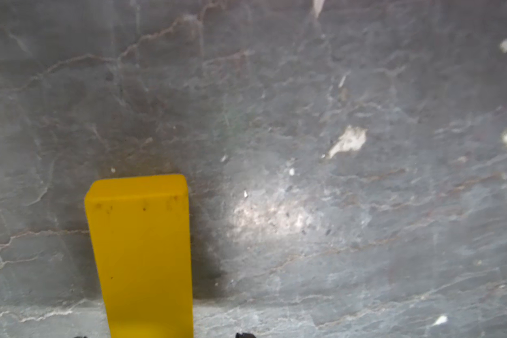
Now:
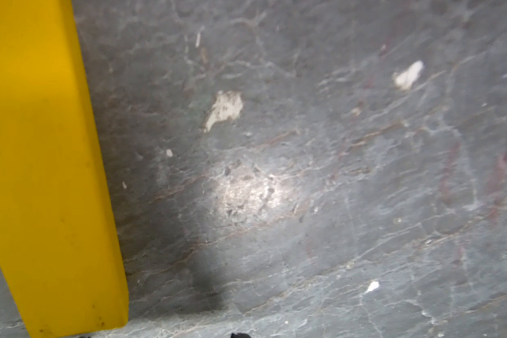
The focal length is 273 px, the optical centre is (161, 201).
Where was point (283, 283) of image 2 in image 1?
[360, 304]
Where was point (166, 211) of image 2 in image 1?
[275, 222]
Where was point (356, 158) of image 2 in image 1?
[452, 200]
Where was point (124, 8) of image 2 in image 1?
[289, 48]
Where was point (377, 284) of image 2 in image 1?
[445, 319]
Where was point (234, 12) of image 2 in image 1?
[378, 63]
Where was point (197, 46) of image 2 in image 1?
[340, 86]
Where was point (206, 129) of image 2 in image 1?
[329, 156]
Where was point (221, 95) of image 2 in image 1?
[349, 129]
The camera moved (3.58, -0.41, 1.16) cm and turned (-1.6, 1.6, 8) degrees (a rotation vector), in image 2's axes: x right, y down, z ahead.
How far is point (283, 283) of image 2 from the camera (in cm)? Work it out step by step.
Match in image 1: (360, 304)
Lens distortion: small, but non-square pixels can throw off triangulation
Depth by eye ≈ 10.1 cm
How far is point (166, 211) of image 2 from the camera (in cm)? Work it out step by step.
Match in image 1: (275, 222)
Lens distortion: small
With the camera's turn undone = (275, 222) rotated by (1.6, -1.6, -8) degrees = (267, 199)
Parallax in x = 267 − 166 = 101 px
Pixels from centre = 267 − 161 = 106 px
Depth = (focal length × move right − pixels from centre × move ahead) ÷ parallax = (273 × 3.58 − 106 × 1.16) ÷ 101 = (977.34 − 122.96) ÷ 101 = 854.38 ÷ 101 = 8.5 cm
